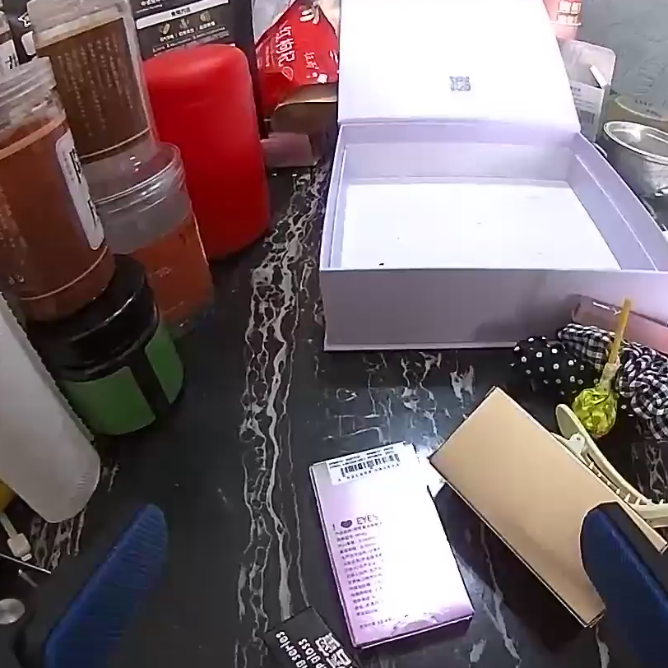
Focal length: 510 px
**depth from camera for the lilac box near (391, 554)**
19.6cm

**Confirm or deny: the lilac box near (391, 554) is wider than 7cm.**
no

